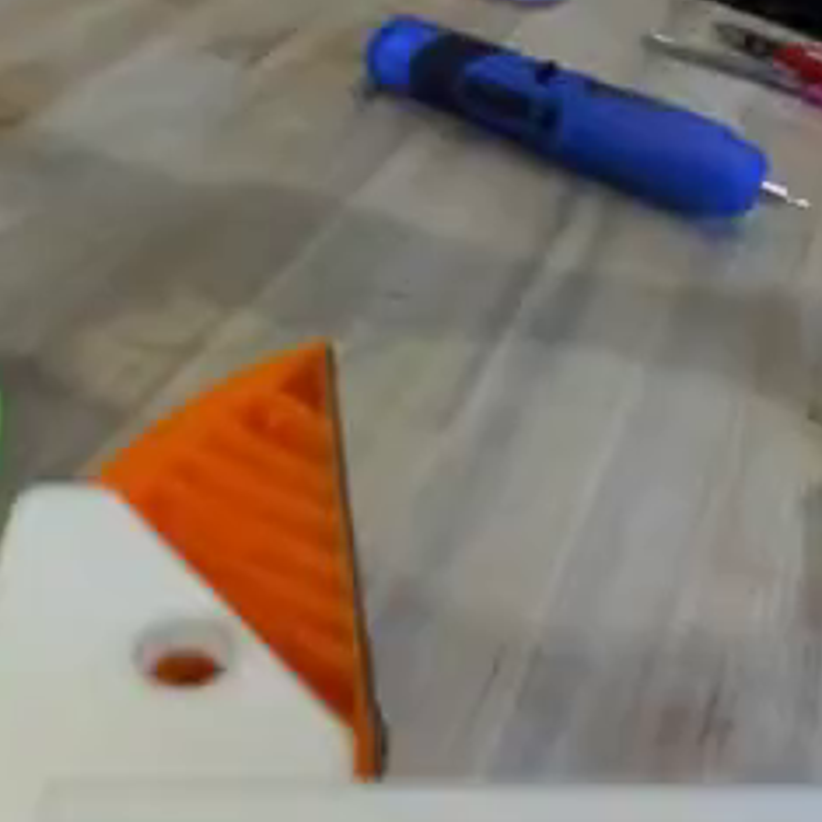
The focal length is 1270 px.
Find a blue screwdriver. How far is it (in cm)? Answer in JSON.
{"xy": [620, 134], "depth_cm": 60.5}
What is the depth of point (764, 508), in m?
0.453
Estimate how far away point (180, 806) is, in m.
0.089
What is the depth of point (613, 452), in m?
0.459
